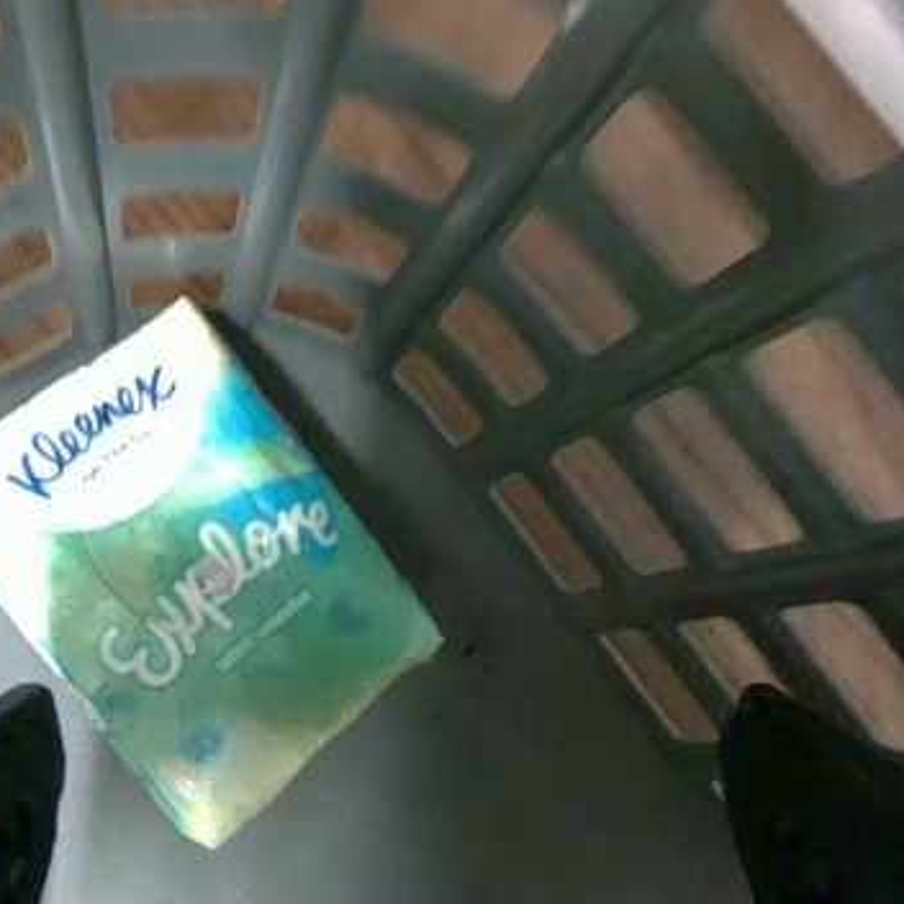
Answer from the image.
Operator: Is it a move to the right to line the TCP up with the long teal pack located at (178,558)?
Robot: No
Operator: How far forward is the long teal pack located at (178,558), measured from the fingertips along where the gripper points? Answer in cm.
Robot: 4.3 centimeters
